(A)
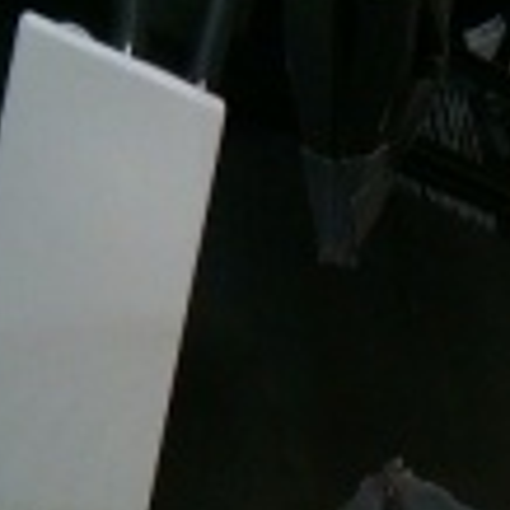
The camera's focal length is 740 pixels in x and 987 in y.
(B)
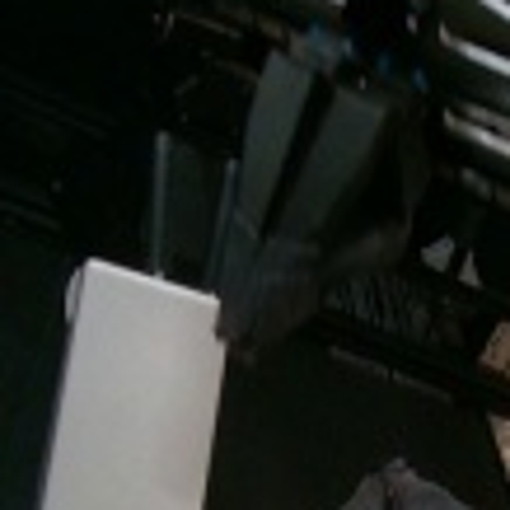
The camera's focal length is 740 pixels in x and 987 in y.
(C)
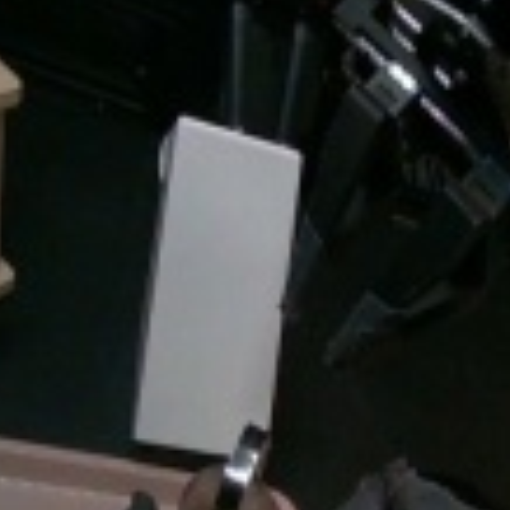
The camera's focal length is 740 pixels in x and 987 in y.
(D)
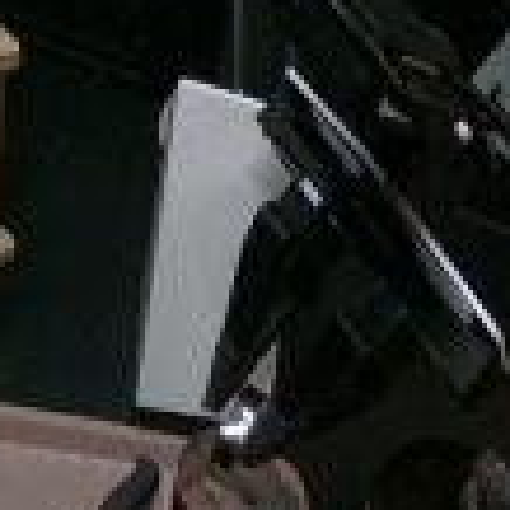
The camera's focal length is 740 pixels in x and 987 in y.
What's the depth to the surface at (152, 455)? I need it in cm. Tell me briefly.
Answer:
Estimated at 41.2 cm.
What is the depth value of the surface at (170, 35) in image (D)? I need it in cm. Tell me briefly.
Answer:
It's about 69.6 cm away.
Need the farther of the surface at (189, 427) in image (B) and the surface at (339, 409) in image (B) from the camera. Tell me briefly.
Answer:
That's the surface at (339, 409) in image (B).
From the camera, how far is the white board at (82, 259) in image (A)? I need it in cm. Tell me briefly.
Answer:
Close to 26.8 cm.
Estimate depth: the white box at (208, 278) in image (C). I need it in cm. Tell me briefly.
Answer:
Roughly 42.4 cm.
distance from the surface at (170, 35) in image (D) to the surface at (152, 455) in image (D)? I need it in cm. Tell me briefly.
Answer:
Approximately 36.4 cm.
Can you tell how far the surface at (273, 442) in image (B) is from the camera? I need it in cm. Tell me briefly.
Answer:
About 52.8 cm from the camera.
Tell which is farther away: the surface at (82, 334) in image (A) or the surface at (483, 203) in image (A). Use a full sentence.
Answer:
The surface at (483, 203) in image (A) is the more distant one.
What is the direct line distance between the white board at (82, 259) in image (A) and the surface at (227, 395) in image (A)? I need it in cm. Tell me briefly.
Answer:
About 12.9 cm apart.
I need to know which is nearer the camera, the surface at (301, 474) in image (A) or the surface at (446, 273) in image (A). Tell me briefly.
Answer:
The surface at (301, 474) in image (A).
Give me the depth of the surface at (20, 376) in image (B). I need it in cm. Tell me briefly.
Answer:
Estimated at 48.9 cm.
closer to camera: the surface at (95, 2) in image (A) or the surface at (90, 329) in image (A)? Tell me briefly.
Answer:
The surface at (90, 329) in image (A) is nearer.
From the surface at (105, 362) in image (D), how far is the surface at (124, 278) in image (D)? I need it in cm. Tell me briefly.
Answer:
My estimate is 6.4 cm.
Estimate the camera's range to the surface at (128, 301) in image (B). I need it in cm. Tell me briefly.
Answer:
Somewhere near 36.4 cm.
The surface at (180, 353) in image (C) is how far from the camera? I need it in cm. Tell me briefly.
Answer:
Approximately 42.4 cm.
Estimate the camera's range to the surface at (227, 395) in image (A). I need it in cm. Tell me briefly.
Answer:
I'd say 37.6 cm.
